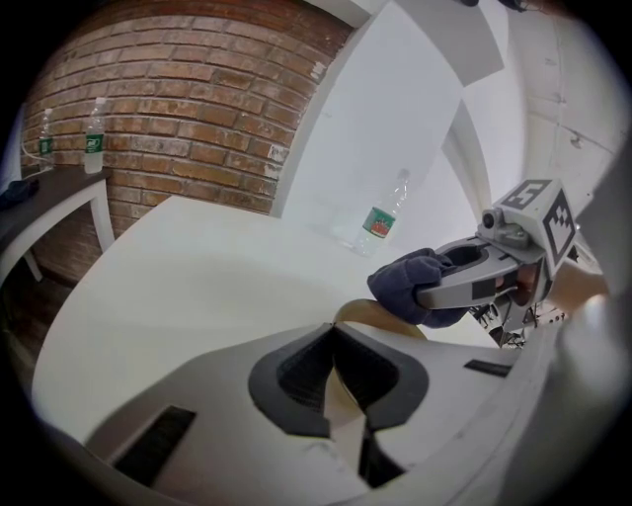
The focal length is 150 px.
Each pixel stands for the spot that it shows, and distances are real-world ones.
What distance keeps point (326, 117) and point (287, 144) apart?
190 mm

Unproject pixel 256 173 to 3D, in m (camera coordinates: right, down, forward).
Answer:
(-0.205, -0.236, 0.405)

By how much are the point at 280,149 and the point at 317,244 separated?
1.070 ft

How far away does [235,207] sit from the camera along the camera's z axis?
0.434 m

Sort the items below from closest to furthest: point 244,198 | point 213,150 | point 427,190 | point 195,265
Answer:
point 195,265, point 213,150, point 244,198, point 427,190

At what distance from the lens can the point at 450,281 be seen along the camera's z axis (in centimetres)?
9.3

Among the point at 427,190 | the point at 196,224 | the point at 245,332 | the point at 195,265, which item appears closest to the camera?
the point at 245,332

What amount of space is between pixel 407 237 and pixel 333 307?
1.952 ft

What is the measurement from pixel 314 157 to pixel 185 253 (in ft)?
0.957

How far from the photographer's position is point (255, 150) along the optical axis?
365mm

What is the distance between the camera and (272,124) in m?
0.338

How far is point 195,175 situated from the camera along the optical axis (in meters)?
0.329

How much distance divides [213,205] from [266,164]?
226mm

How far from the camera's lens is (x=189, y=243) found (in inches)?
6.04

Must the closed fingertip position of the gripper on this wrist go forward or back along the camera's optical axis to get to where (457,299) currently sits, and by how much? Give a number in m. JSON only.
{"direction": "back", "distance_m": 0.023}

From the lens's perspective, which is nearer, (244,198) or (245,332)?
(245,332)

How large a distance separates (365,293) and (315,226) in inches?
8.51

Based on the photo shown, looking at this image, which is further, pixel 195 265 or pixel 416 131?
pixel 416 131

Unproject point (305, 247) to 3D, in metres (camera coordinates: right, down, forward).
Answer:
(-0.033, -0.005, 0.279)

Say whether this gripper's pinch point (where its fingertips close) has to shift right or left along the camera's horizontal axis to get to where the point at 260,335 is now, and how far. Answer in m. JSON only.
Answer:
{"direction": "left", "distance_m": 0.064}

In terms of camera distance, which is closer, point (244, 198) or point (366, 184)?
point (366, 184)

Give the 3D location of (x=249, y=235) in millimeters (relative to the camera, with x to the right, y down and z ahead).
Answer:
(-122, -24, 231)

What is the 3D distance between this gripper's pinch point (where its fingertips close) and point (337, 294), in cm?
10.2

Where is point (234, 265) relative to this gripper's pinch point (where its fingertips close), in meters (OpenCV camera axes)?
(-0.117, -0.034, 0.057)

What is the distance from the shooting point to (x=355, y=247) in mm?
355

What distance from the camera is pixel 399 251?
552 mm

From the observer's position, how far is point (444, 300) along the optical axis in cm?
9.4
